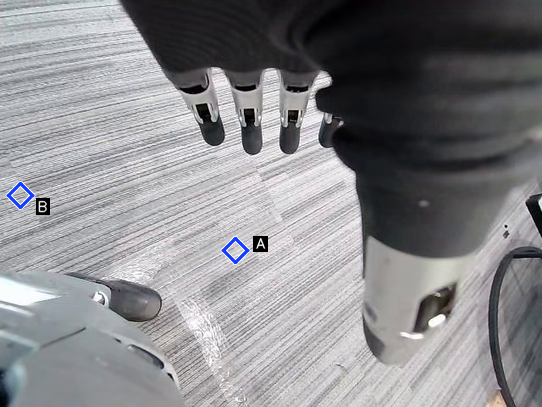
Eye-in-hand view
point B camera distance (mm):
461
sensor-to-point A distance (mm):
595
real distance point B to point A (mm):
407
